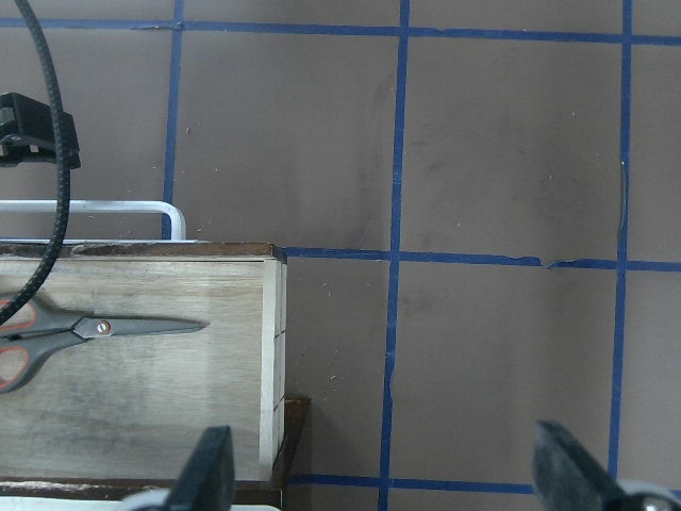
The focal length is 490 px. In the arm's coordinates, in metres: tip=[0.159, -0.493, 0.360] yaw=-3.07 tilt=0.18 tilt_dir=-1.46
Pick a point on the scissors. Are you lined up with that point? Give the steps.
Scissors: pixel (44, 329)
Where the gripper would land: (361, 338)
Gap right in the picture ≈ -0.254 m
Gap up in the picture ≈ 0.025 m
Picture right, in the arm's axes = (cos(yaw), sin(yaw)) = (cos(-3.07), sin(-3.07)) = (-0.997, -0.072)
Picture up, in the arm's axes = (-sin(yaw), cos(yaw)) = (0.072, -0.997)
Move = gap right * picture right + gap up * picture up = -0.254 * (-0.997, -0.072) + 0.025 * (0.072, -0.997) = (0.255, -0.007) m
New position = tip + move = (0.159, -0.493) + (0.255, -0.007) = (0.414, -0.500) m
Length of the move = sqrt(0.255^2 + (-0.007)^2) = 0.255 m
Lined up (within 0.02 m)? 0.255 >= 0.02, so no
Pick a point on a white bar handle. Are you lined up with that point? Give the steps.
White bar handle: pixel (173, 212)
Where the gripper would land: (361, 338)
Gap right in the picture ≈ -0.141 m
Gap up in the picture ≈ 0.111 m
Picture right, in the arm's axes = (cos(yaw), sin(yaw)) = (cos(-3.07), sin(-3.07)) = (-0.997, -0.072)
Picture up, in the arm's axes = (-sin(yaw), cos(yaw)) = (0.072, -0.997)
Move = gap right * picture right + gap up * picture up = -0.141 * (-0.997, -0.072) + 0.111 * (0.072, -0.997) = (0.149, -0.101) m
New position = tip + move = (0.159, -0.493) + (0.149, -0.101) = (0.308, -0.594) m
Length of the move = sqrt(0.149^2 + (-0.101)^2) = 0.180 m
Lined up (within 0.02 m)? 0.180 >= 0.02, so no
